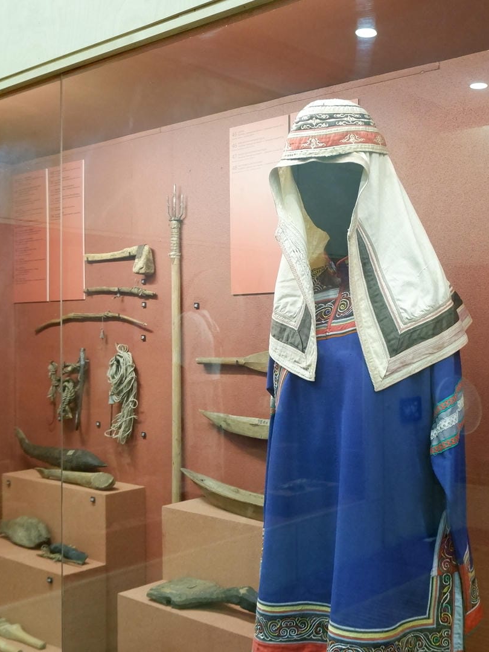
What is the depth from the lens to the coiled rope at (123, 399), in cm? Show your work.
Edges: (124, 344), (120, 444)
Physical size across the view ≈ 33.3 cm
Size in pixels = √((124 - 120)² + (444 - 344)²) = 100 px
Focal length ≈ 740 px
Depth = focal length × physical size / size in pixels = 740 × 33.3 / 100 = 246.4 cm
